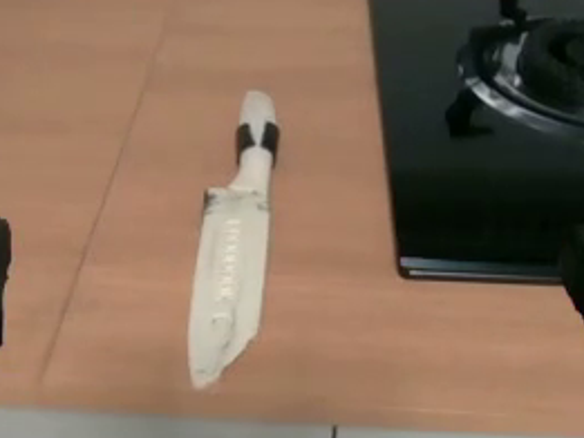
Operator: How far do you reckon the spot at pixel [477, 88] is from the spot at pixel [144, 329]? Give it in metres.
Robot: My estimate is 0.322m.
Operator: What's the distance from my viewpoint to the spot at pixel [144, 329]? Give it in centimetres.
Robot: I'd estimate 38.3cm.
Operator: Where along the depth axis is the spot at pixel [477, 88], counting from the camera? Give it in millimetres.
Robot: About 563mm.
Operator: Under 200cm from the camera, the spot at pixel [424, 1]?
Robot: yes
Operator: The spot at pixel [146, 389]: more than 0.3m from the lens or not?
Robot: yes
